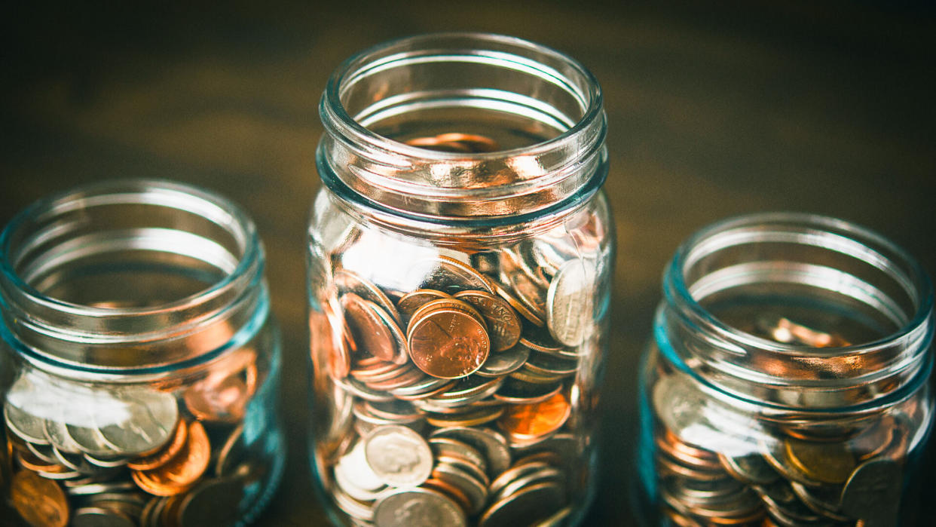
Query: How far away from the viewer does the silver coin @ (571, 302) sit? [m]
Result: It's roughly 0.350 m from the lens.
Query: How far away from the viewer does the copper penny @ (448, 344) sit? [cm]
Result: 33.7 cm from the camera.
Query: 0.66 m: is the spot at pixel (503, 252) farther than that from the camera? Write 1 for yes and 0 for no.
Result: 0
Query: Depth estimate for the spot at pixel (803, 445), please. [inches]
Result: Looks like 14.1 in.
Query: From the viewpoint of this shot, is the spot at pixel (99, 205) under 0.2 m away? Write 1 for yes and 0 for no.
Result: 0
